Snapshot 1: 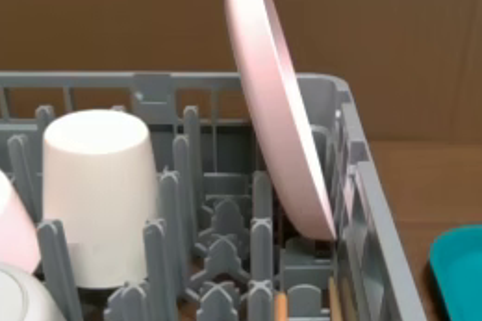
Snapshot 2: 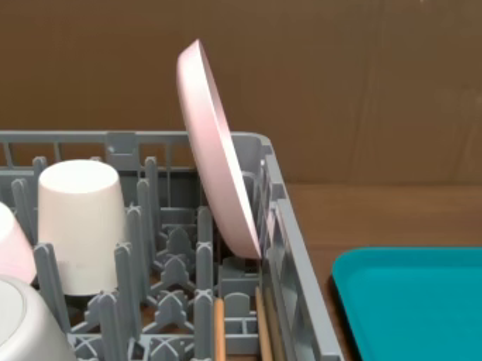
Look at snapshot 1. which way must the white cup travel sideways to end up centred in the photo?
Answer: right
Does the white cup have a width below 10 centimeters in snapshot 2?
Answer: yes
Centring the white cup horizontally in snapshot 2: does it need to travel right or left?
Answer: right
